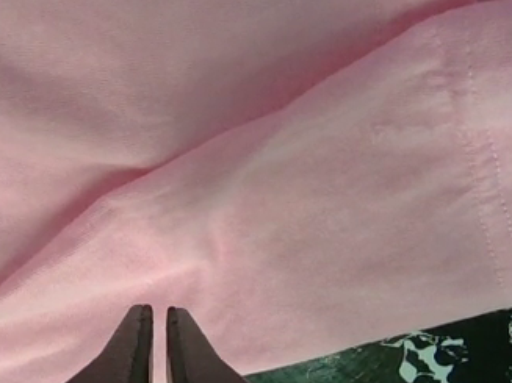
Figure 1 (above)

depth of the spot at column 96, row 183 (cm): 16.6
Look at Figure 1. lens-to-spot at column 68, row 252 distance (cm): 17.2
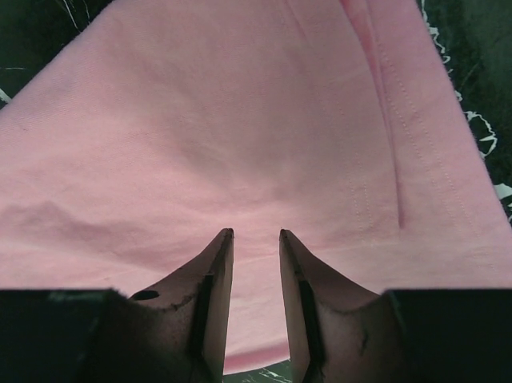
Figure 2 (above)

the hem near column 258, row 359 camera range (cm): 32.4
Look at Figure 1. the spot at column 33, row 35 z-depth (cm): 13.8
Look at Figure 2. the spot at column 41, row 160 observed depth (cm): 17.0
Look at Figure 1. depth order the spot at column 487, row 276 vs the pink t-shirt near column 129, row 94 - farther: spot at column 487, row 276
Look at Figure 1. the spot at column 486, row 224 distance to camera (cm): 17.0
